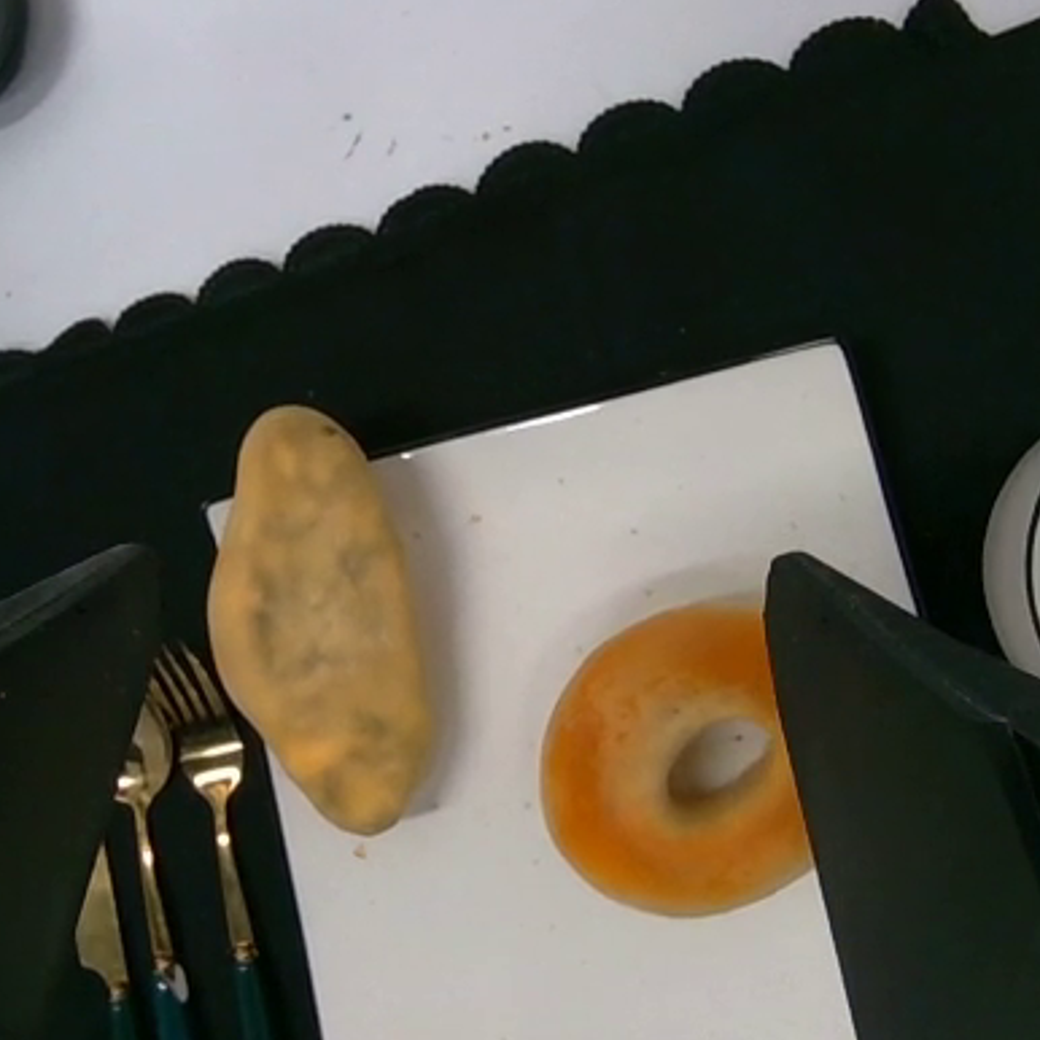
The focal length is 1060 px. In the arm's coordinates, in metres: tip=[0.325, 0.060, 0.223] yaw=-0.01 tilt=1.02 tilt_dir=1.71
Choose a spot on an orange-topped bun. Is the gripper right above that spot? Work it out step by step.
Orange-topped bun: pixel (664, 850)
Going straight down, the gripper lands at: (622, 578)
Gap right in the image: about 0.015 m
Gap up in the image: about -0.075 m
Image right, in the arm's axes = (cos(yaw), sin(yaw)) = (cos(-0.01), sin(-0.01)) = (1.000, -0.010)
Image up, in the arm's axes = (-sin(yaw), cos(yaw)) = (0.010, 1.000)
Move = gap right * image right + gap up * image up = 0.015 * (1.000, -0.010) + (-0.075) * (0.010, 1.000) = (0.014, -0.075) m
Target = tip + move = (0.325, 0.060) + (0.014, -0.075) = (0.339, -0.015) m
Length of the move = sqrt(0.014^2 + (-0.075)^2) = 0.076 m
Lined up (within 0.02 m)? 0.076 >= 0.02, so no
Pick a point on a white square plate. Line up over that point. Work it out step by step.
White square plate: pixel (478, 971)
Going straight down, the gripper lands at: (622, 578)
Gap right in the image: about -0.047 m
Gap up in the image: about -0.122 m
Image right, in the arm's axes = (cos(yaw), sin(yaw)) = (cos(-0.01), sin(-0.01)) = (1.000, -0.010)
Image up, in the arm's axes = (-sin(yaw), cos(yaw)) = (0.010, 1.000)
Move = gap right * image right + gap up * image up = -0.047 * (1.000, -0.010) + (-0.122) * (0.010, 1.000) = (-0.048, -0.122) m
Target = tip + move = (0.325, 0.060) + (-0.048, -0.122) = (0.277, -0.062) m
Length of the move = sqrt((-0.048)^2 + (-0.122)^2) = 0.131 m
Lined up already (within 0.02 m)? 0.131 >= 0.02, so no
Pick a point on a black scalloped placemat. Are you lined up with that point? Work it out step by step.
Black scalloped placemat: pixel (938, 192)
Going straight down, the gripper lands at: (622, 578)
Gap right in the image: about 0.101 m
Gap up in the image: about 0.122 m
Image right, in the arm's axes = (cos(yaw), sin(yaw)) = (cos(-0.01), sin(-0.01)) = (1.000, -0.010)
Image up, in the arm's axes = (-sin(yaw), cos(yaw)) = (0.010, 1.000)
Move = gap right * image right + gap up * image up = 0.101 * (1.000, -0.010) + 0.122 * (0.010, 1.000) = (0.102, 0.121) m
Target = tip + move = (0.325, 0.060) + (0.102, 0.121) = (0.427, 0.181) m
Length of the move = sqrt(0.102^2 + 0.121^2) = 0.158 m
Lined up (within 0.02 m)? 0.158 >= 0.02, so no
